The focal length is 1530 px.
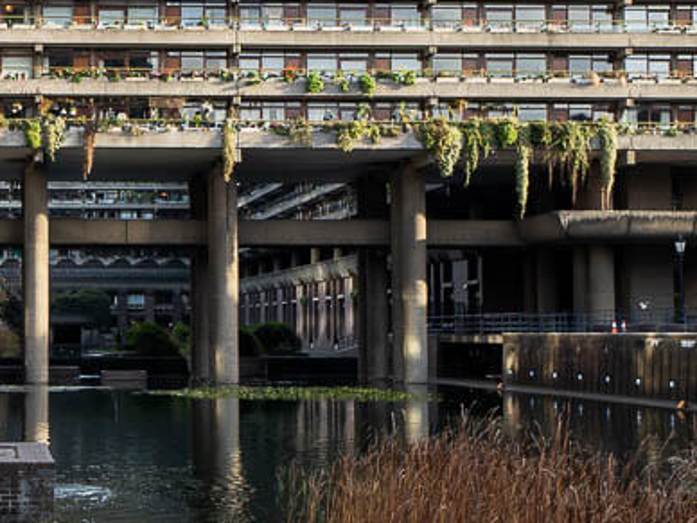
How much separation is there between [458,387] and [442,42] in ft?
48.0

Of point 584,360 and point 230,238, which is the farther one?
point 230,238

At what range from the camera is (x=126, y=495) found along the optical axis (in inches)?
954

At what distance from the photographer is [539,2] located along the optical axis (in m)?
66.4

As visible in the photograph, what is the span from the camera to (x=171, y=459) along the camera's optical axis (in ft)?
100

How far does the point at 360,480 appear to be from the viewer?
66.7 ft

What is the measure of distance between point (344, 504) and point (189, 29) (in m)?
48.3

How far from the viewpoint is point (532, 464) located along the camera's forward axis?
16842 millimetres

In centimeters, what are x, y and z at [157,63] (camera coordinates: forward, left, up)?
(6327, 795, 825)

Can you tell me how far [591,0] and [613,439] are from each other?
36275 millimetres

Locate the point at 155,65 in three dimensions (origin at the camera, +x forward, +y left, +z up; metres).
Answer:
(63.26, 8.02, 8.18)

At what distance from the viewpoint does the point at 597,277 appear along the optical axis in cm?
6996

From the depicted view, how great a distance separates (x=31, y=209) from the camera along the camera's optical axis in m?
62.3

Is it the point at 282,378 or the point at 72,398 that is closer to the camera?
the point at 72,398

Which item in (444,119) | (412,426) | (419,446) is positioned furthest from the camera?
(444,119)

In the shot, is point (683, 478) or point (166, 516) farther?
point (166, 516)

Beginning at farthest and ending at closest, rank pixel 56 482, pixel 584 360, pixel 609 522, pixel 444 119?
pixel 444 119 > pixel 584 360 > pixel 56 482 > pixel 609 522

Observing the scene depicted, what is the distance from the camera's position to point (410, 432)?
3770 centimetres

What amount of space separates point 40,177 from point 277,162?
419 inches

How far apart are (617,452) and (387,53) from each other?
37.1 m

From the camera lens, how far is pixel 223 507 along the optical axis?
22.9 metres

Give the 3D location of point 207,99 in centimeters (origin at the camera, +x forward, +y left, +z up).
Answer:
(6306, 581, 669)

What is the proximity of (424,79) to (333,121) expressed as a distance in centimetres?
430
